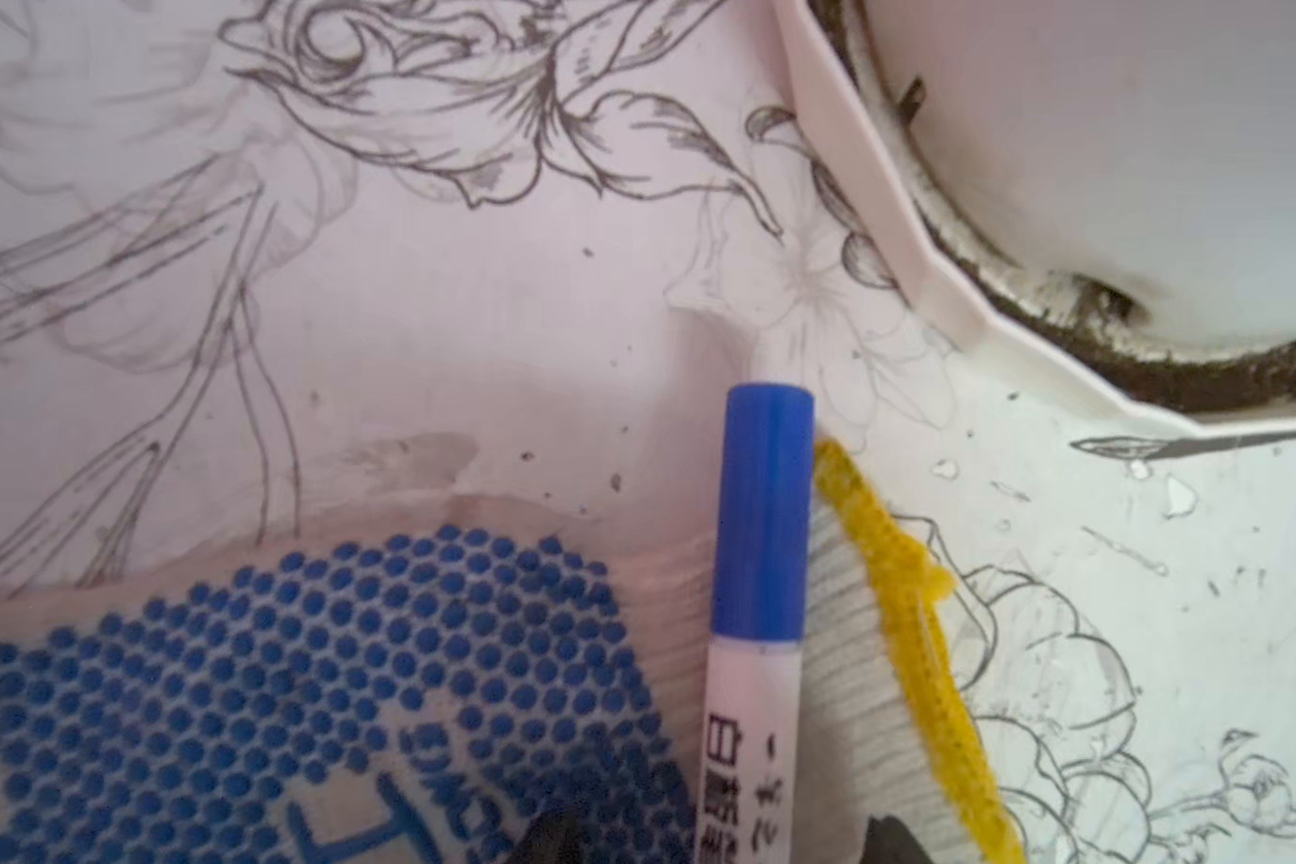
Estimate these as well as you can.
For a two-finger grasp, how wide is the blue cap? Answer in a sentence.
To grasp the blue cap, the gripper must open about 13 mm.
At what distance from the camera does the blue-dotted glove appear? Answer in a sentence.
The depth at the blue-dotted glove is 90 mm.
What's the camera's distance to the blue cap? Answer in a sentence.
As far as I can tell, the blue cap is 91 mm from the camera.
